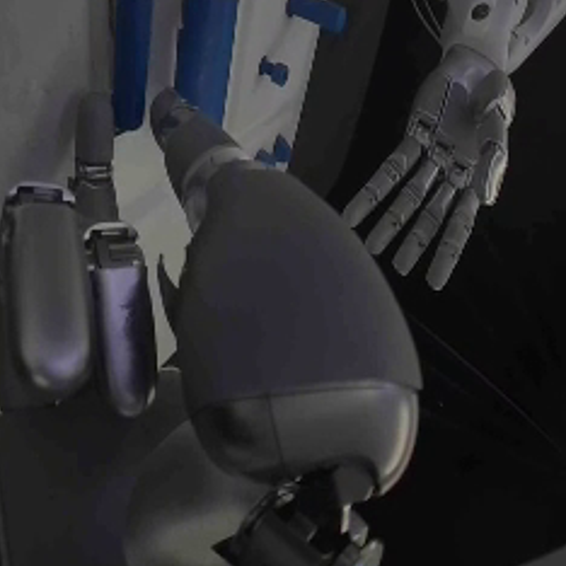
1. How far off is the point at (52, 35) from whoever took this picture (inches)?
Close to 3.4 in.
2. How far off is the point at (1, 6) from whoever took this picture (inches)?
Close to 2.5 in.
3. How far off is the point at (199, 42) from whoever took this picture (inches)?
Close to 5.1 in.
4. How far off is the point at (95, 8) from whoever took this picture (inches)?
Close to 3.8 in.
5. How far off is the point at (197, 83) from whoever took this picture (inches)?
Close to 5.5 in.
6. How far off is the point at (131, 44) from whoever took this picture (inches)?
Close to 4.0 in.
